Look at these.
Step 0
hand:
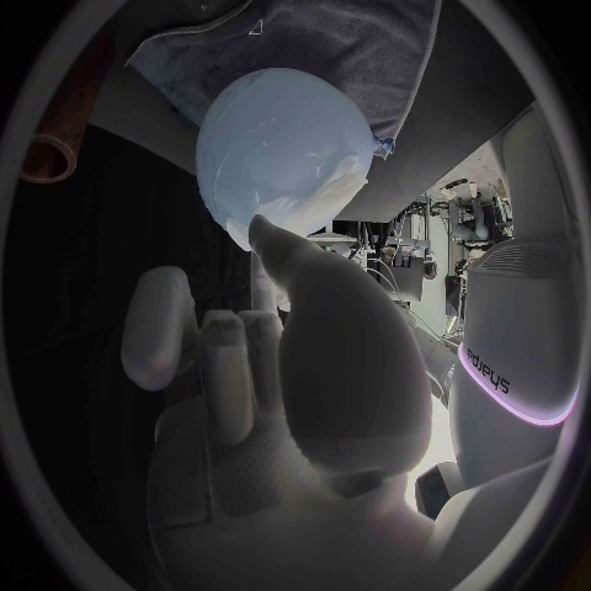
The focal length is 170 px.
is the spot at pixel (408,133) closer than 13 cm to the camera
no
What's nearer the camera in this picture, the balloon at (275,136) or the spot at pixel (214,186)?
the balloon at (275,136)
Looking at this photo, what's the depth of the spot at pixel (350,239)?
155.9 cm
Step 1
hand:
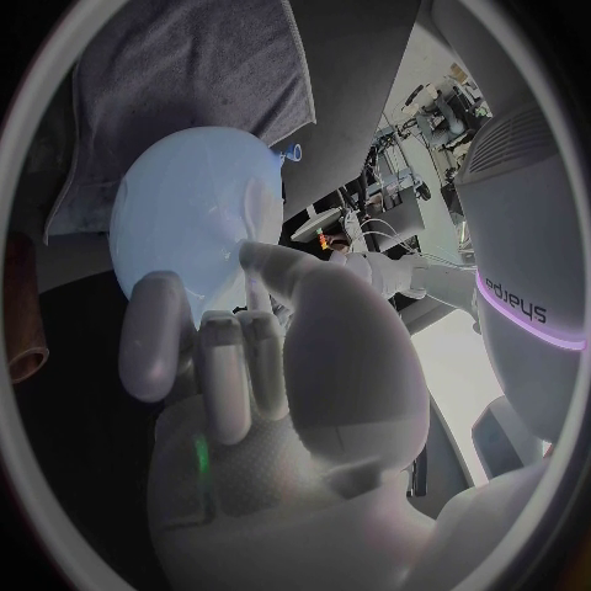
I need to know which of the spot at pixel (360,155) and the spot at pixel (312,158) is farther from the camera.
the spot at pixel (360,155)
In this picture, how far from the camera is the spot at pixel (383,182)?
107.6 cm
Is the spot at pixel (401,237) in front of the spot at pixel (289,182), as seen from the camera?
no
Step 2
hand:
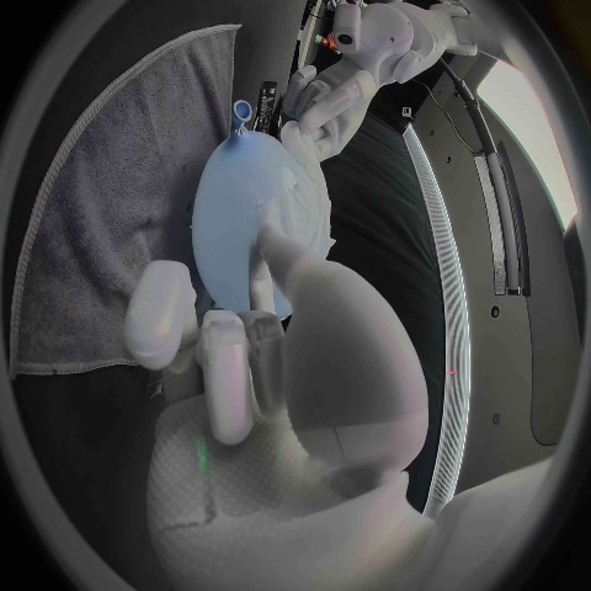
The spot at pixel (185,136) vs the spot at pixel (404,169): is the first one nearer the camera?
yes
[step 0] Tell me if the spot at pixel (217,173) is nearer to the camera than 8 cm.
no
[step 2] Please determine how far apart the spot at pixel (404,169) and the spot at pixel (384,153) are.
27.3 cm
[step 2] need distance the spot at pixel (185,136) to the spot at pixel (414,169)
232.7 cm
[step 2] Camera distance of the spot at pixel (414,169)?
144.1 cm
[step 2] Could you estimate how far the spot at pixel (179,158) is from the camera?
11.6 cm
